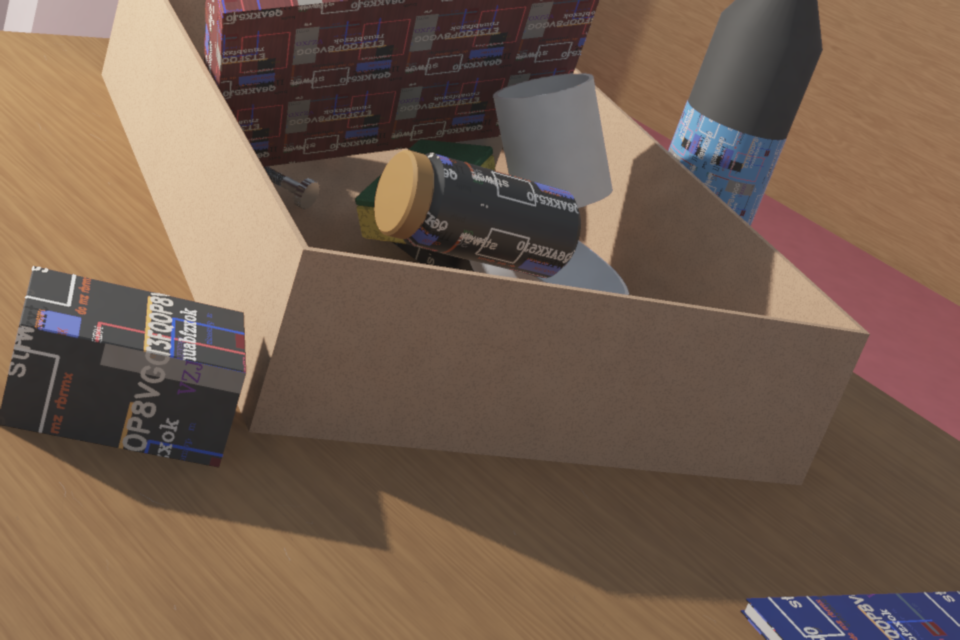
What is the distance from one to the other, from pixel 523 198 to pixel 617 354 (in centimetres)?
12.0

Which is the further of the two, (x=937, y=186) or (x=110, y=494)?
(x=937, y=186)

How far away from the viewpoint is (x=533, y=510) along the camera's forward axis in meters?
0.974

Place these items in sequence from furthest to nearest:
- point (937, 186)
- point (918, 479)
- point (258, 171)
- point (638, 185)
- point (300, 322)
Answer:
point (937, 186), point (638, 185), point (918, 479), point (258, 171), point (300, 322)

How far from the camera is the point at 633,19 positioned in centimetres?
451.7

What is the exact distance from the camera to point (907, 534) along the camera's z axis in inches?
43.62

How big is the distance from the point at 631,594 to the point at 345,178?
22.74 inches

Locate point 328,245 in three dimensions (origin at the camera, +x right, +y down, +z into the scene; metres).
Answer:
(-0.115, -0.057, 1.241)

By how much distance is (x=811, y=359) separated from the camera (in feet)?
3.522

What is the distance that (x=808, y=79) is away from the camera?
4.351 feet

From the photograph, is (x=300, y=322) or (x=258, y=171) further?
(x=258, y=171)

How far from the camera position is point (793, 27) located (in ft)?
4.251

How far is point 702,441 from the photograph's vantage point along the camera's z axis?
3.529ft

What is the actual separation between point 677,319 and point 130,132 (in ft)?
1.720

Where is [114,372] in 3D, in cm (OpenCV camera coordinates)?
(-19.5, 2.8, 87.0)

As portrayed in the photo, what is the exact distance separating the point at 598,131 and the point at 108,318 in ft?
1.441

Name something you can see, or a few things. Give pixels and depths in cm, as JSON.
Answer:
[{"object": "mug", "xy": [555, 135], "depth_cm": 116.8}, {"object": "jar", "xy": [477, 214], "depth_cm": 103.1}]

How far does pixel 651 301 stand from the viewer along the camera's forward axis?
1006 millimetres
